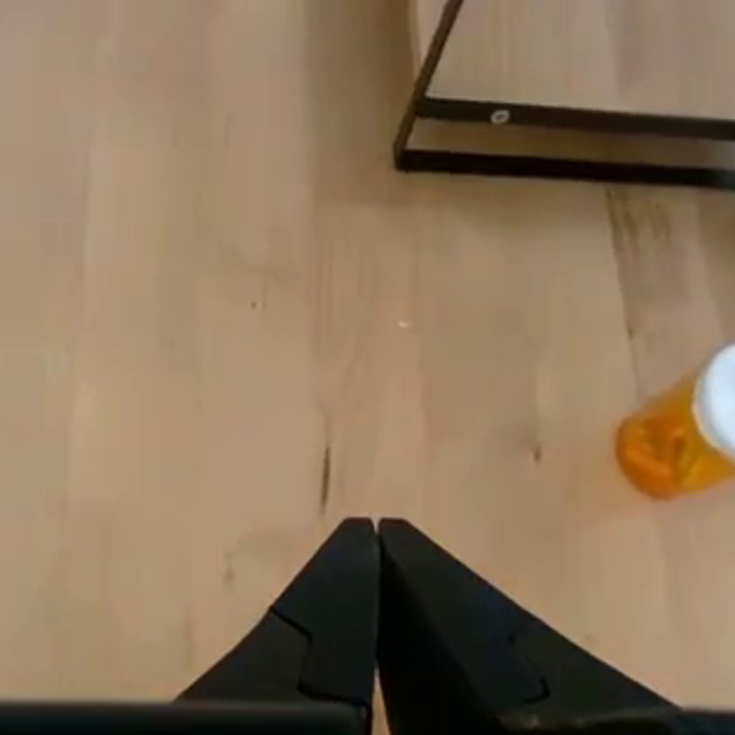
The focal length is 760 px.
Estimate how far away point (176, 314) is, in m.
0.310
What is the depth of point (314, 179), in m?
0.338
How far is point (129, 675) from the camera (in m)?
0.267
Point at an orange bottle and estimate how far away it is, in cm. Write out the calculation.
Location: (733, 422)
Edges: (704, 369), (733, 475)
Span in pixels = √((733 - 704)² + (475 - 369)²) = 110 px
Physical span ≈ 4.0 cm
Distance from the camera = focal length · physical span / span in pixels = 760 · 4.0 / 110 = 27.6 cm
